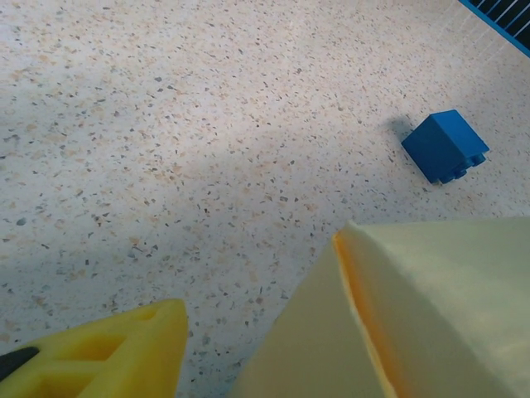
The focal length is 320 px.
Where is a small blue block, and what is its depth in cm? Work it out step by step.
Location: (444, 145)
Endpoints: (419, 166), (471, 128)
Apparent span = sqrt((471 - 419)**2 + (166 - 128)**2) = 64 px
Physical span ~ 4.3 cm
Distance = focal length * physical span / apparent span = 320 * 4.3 / 64 = 21.5 cm
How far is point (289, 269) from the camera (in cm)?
16.1
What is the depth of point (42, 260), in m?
0.127
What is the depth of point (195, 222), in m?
0.156
